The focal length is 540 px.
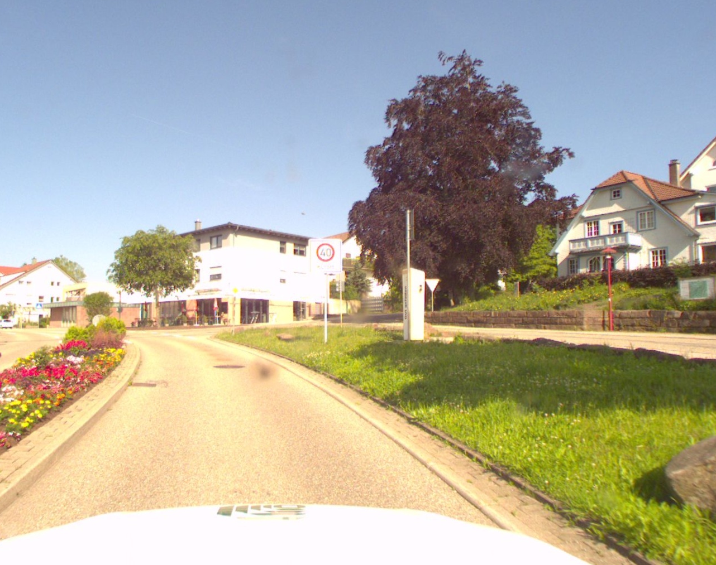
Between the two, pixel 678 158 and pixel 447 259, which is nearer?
pixel 447 259

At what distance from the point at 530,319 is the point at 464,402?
22.7 metres

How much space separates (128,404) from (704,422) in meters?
7.01

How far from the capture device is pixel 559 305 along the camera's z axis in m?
29.1

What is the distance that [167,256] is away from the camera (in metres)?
39.9

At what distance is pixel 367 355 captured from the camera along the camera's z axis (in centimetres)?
1205

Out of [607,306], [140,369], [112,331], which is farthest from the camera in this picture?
[607,306]

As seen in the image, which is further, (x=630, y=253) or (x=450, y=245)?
(x=630, y=253)

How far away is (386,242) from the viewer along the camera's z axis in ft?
135

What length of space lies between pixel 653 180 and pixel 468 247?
63.6 ft

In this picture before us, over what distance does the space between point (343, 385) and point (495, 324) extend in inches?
853

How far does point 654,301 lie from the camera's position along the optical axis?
1008 inches

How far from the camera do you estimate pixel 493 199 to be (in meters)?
36.0

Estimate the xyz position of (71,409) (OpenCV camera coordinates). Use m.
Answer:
(-3.89, 1.71, 6.70)

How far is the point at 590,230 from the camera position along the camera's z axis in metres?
46.8

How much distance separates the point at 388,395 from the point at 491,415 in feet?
7.04

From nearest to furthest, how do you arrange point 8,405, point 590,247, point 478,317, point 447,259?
point 8,405 → point 478,317 → point 447,259 → point 590,247

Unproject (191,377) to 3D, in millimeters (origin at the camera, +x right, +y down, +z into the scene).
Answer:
(-3621, 2021, 11128)

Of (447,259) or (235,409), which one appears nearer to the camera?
(235,409)

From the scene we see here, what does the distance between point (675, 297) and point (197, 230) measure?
3719 centimetres

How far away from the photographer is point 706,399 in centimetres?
597

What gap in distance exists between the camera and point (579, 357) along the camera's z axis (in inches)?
344

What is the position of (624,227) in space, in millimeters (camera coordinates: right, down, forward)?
(19007, -3940, 44996)
